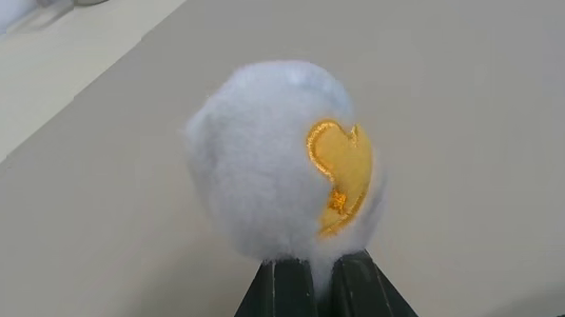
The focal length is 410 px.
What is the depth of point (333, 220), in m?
0.082
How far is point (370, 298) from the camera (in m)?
0.071
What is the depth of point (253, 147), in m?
0.080
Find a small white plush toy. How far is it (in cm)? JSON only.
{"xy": [289, 175], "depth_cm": 7.9}
